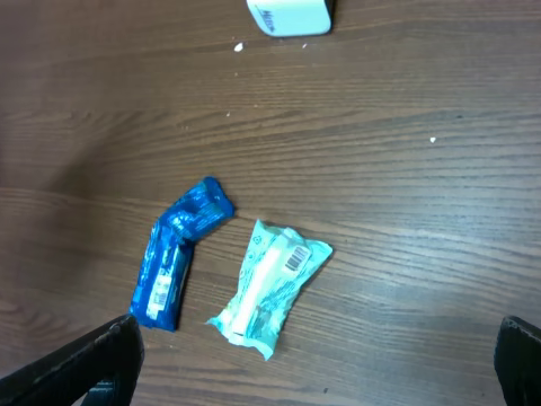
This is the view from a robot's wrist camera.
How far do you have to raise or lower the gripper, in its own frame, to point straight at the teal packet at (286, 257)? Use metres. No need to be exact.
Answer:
Go 0.12 m down.
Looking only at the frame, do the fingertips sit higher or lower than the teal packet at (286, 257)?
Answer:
The fingertips are lower in the frame.
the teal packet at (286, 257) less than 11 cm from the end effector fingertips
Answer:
No
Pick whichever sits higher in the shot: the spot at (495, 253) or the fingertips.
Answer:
The spot at (495, 253) is higher in the shot.
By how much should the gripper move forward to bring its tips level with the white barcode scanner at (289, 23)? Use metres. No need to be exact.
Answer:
It's 0.39 m.
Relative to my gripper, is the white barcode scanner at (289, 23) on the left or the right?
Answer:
Hmm, left.
